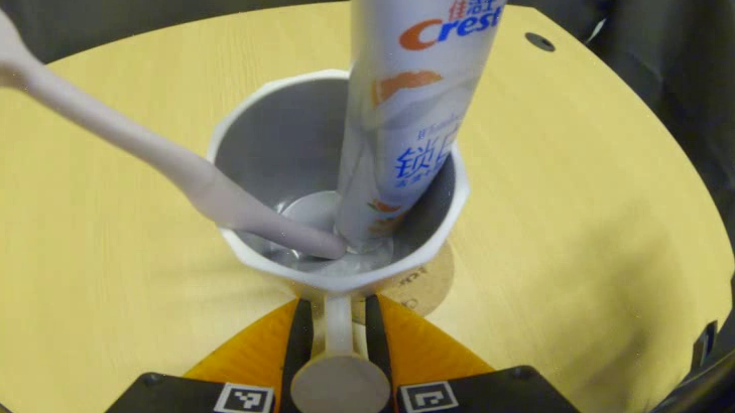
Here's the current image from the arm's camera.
Input: How far is the coaster near column 422, row 279 to the toothbrush near column 86, row 110? Tell me briefly.
Output: Estimated: 20.5 centimetres.
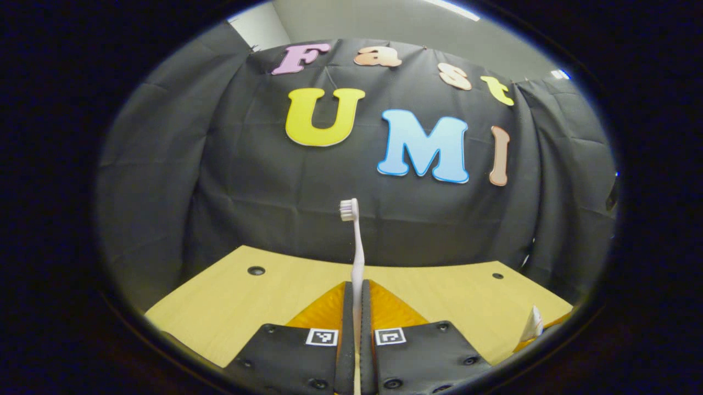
Input: How far is the desktop near column 230, row 296 to point column 240, row 249? Tell me briefly.
Output: Estimated: 32.7 centimetres.
